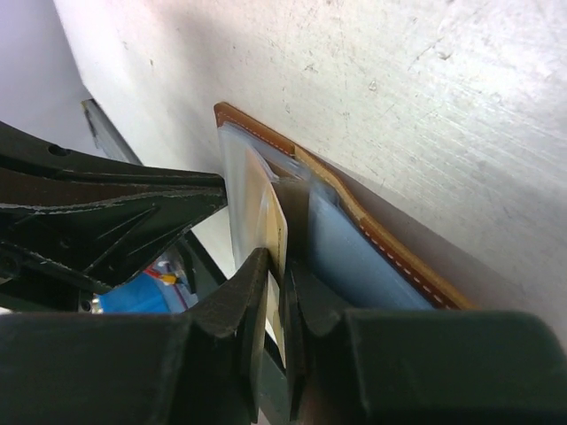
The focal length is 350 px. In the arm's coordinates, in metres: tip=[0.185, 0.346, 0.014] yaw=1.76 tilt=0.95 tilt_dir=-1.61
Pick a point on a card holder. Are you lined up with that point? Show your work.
Card holder: pixel (431, 288)
Where the gripper would land, going straight down: (296, 243)
Gap right in the image ≈ 0.061 m
Gap up in the image ≈ 0.033 m, after correcting for the viewing angle (in raw pixels, the point is below the landing spot)
Image right, in the arm's axes = (cos(yaw), sin(yaw)) = (cos(1.76), sin(1.76)) = (-0.188, 0.982)
Image up, in the arm's axes = (-sin(yaw), cos(yaw)) = (-0.982, -0.188)
Move = gap right * image right + gap up * image up = 0.061 * (-0.188, 0.982) + 0.033 * (-0.982, -0.188) = (-0.044, 0.054) m
New position = tip + move = (0.185, 0.346) + (-0.044, 0.054) = (0.141, 0.400) m
Distance to move = sqrt((-0.044)^2 + 0.054^2) = 0.070 m
Lined up (within 0.02 m)? 0.070 >= 0.02, so no
